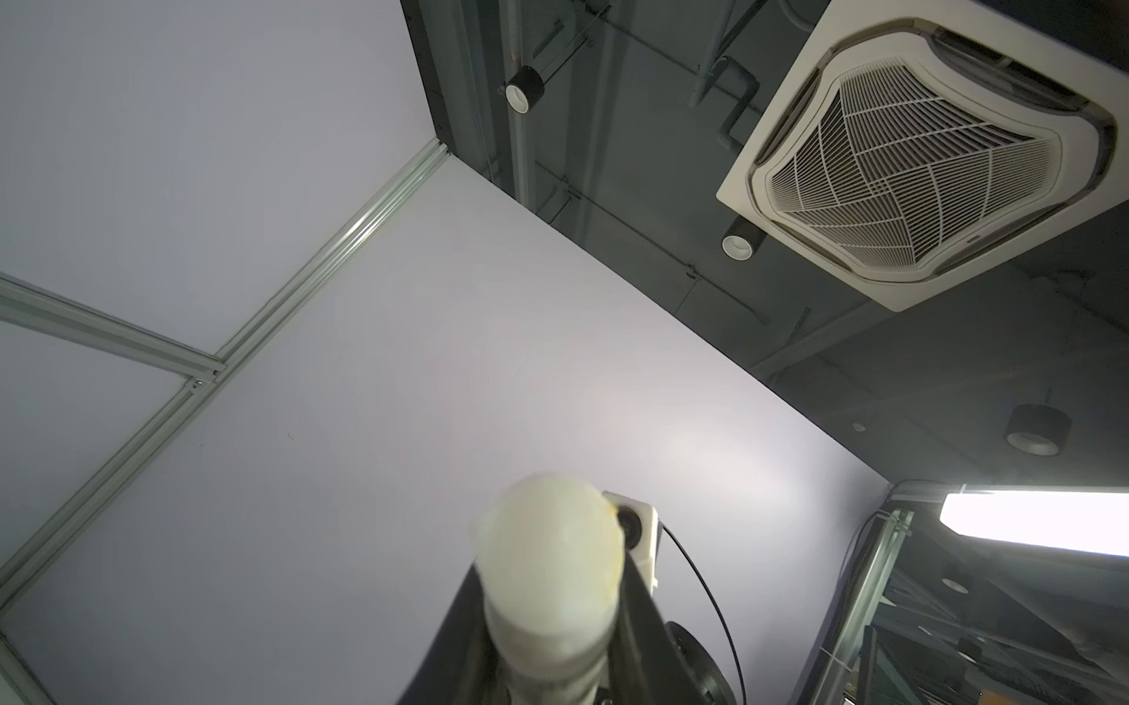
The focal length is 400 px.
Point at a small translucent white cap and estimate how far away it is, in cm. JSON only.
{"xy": [547, 537], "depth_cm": 6.7}
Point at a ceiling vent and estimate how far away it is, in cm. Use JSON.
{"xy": [931, 145], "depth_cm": 125.4}
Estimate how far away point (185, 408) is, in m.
0.64
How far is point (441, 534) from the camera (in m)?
0.62
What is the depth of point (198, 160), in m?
0.48
